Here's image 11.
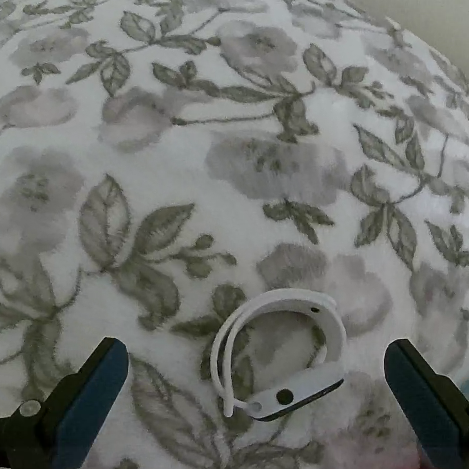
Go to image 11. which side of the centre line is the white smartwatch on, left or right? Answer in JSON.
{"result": "right"}

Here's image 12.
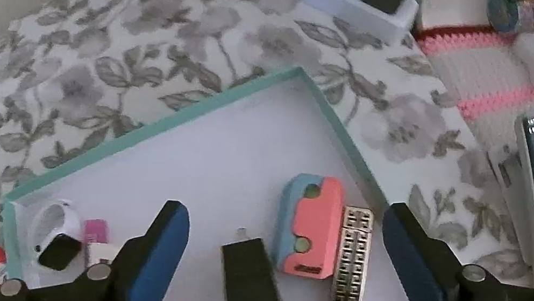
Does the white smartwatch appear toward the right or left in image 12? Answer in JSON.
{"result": "left"}

